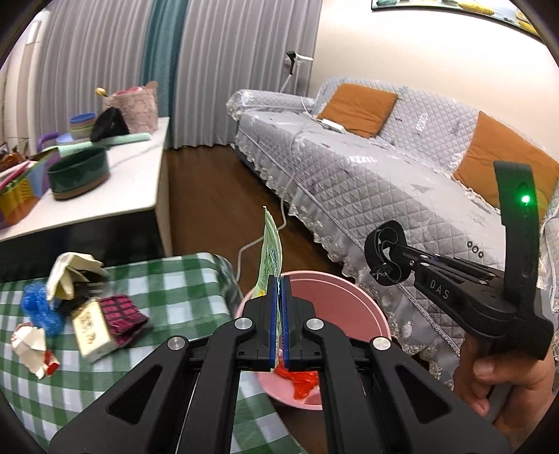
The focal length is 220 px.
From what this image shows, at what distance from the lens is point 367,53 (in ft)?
3.848

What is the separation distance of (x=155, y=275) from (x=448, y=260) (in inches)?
14.65

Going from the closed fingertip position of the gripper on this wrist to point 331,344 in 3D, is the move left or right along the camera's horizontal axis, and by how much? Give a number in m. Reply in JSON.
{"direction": "right", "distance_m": 0.018}

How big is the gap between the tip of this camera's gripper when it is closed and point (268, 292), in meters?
0.028

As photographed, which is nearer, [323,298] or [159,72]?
[323,298]

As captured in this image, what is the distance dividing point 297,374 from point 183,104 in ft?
7.010

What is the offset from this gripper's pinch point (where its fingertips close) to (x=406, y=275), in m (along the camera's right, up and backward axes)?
(0.116, -0.009, -0.038)

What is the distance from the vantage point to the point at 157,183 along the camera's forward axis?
0.318 m

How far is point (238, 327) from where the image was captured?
7.5cm

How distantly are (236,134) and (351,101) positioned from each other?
888 millimetres

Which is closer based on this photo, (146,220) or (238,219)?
(146,220)

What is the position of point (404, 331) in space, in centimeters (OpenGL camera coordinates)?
(34.2, -28.5, -46.8)

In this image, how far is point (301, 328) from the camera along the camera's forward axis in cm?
7.9

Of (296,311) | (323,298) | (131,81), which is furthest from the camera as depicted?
(131,81)

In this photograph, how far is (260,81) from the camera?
1.813m

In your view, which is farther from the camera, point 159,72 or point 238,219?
point 159,72

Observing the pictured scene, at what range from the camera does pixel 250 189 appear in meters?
1.296

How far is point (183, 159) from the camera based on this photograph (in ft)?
5.319

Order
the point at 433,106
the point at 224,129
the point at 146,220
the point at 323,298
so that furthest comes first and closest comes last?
the point at 224,129
the point at 433,106
the point at 323,298
the point at 146,220

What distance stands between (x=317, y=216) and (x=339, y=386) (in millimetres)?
762

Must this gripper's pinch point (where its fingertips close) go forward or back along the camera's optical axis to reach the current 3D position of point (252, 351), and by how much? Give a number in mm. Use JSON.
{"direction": "back", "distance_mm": 63}

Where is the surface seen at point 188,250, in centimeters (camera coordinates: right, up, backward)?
(-35.8, -8.9, -78.8)

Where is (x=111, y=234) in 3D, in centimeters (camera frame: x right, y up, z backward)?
(-24.9, -1.1, -24.8)

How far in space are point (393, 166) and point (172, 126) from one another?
1.894 m

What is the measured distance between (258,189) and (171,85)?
134.3 cm

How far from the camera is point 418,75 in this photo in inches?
34.60

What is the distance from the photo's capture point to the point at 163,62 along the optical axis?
122.9cm
